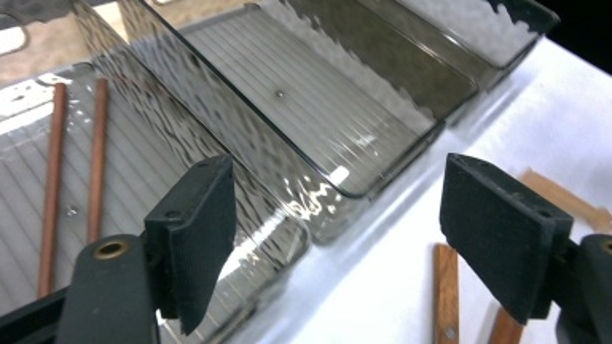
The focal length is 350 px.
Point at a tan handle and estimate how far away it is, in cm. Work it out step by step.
Position in the image: (563, 198)
Opposite edges: (525, 172), (611, 226)
Apparent span = √((611 − 525)² + (226 − 172)²) = 102 px
Physical span ≈ 8.3 cm
Distance = focal length × physical span ÷ apparent span = 350 × 8.3 ÷ 102 = 28.5 cm
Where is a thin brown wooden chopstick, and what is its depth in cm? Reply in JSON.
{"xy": [51, 201], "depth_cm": 21.7}
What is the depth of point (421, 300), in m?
0.23
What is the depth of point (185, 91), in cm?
27.2
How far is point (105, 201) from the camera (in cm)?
23.0
